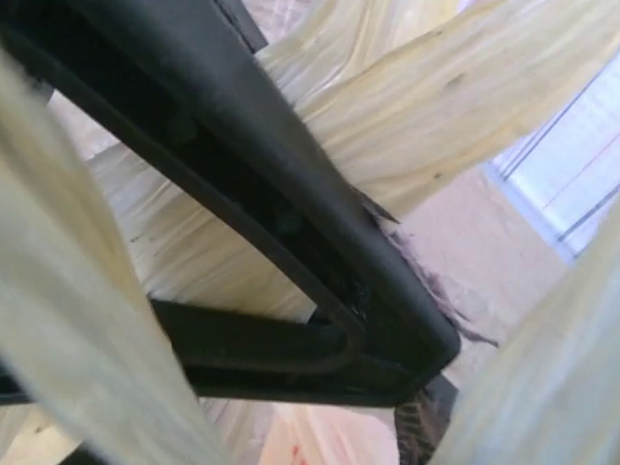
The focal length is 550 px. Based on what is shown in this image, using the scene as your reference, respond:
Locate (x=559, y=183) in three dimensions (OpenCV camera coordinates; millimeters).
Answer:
(257, -51, 565)

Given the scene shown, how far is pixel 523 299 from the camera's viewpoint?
0.495 metres

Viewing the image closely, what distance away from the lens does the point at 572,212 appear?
563mm

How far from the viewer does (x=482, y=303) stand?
47.8cm

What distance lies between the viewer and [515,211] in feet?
1.857

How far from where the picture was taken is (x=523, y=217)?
562 mm

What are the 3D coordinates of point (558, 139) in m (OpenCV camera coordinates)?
(0.251, -0.095, 0.551)

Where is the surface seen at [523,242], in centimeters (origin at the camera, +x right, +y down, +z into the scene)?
(20.9, 1.0, 53.9)

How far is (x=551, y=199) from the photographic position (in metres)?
0.578

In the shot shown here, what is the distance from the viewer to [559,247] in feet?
1.873

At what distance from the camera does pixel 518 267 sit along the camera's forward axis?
516 mm

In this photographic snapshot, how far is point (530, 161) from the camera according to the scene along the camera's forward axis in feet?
1.918
